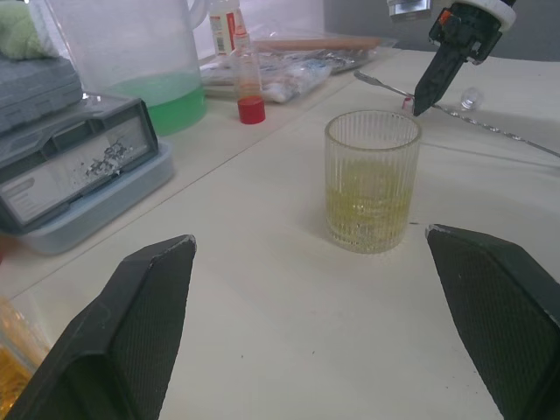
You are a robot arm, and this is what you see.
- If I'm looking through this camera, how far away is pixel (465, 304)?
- Roughly 0.081 m.
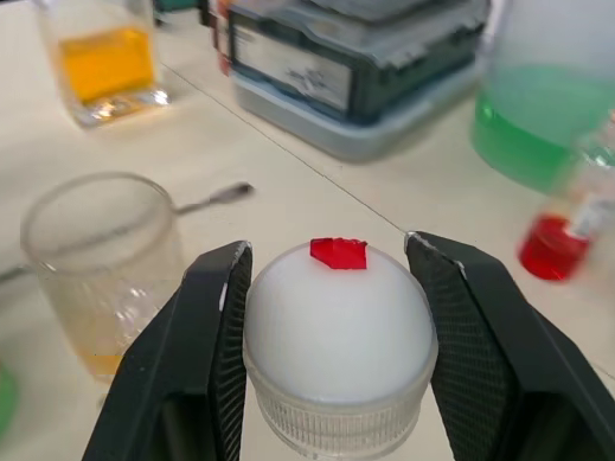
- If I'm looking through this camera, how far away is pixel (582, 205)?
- Roughly 0.278 m.
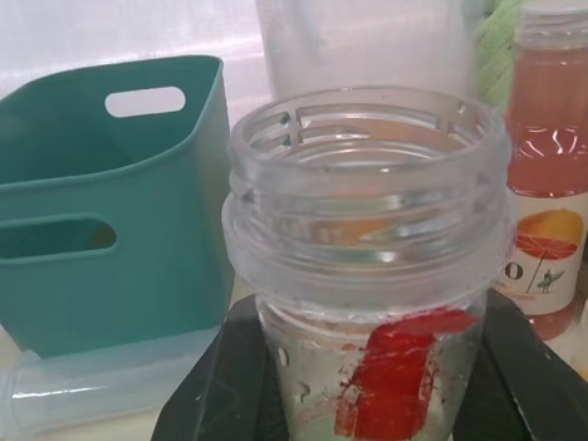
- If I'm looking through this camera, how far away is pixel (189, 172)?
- Roughly 0.285 m.
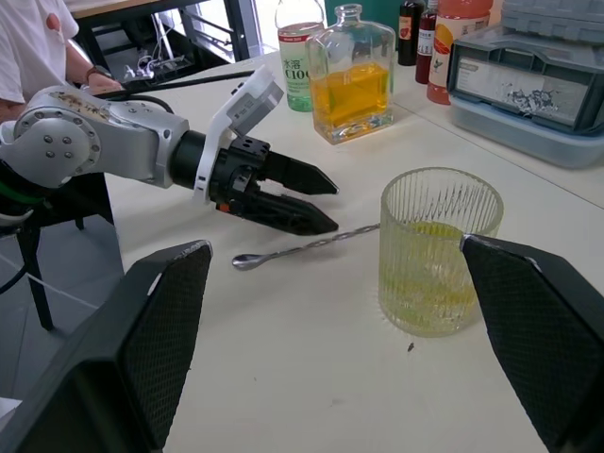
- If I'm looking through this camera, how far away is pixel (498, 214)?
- Roughly 0.201 m.
